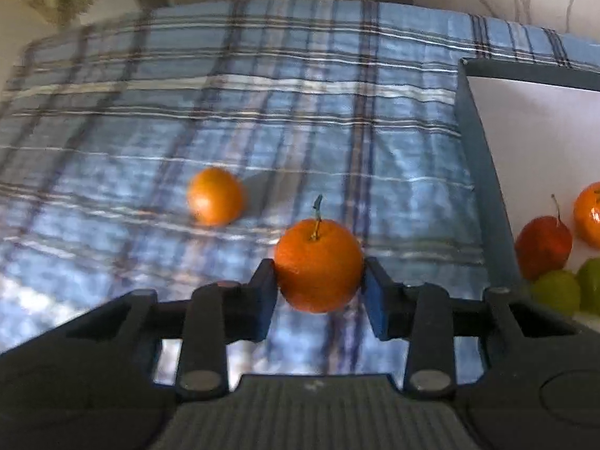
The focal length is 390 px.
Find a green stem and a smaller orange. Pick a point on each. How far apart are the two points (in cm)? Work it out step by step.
Green stem: pixel (315, 232), depth: about 13.6 cm
Smaller orange: pixel (216, 196), depth: about 20.7 cm
Difference across the image: about 5.5 cm
Depth difference = 20.7 - 13.6 = 7.1 cm
Distance = sqrt(difference across the image^2 + depth difference^2) = sqrt(5.5^2 + 7.1^2) = 9.0 cm
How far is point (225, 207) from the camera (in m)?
0.209
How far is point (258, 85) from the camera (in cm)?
31.1
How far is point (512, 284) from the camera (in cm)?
14.1
